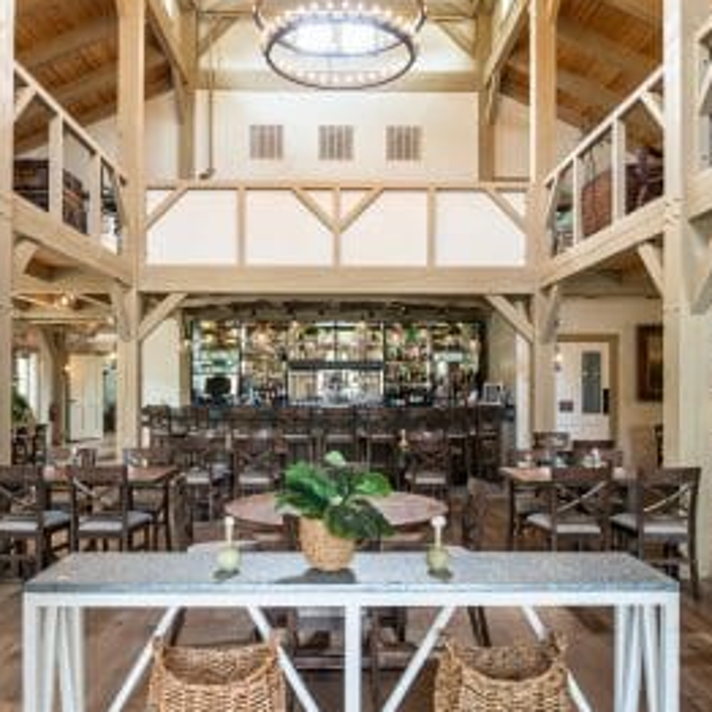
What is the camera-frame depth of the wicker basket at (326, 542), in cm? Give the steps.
Edges: (299, 543), (356, 543)
Actual size across the view ~ 19.6 cm
Apparent size = 356 - 299 = 57 px
Focal length ~ 720 px
Depth = focal length * actual size / apparent size = 720 * 19.6 / 57 = 247.6 cm
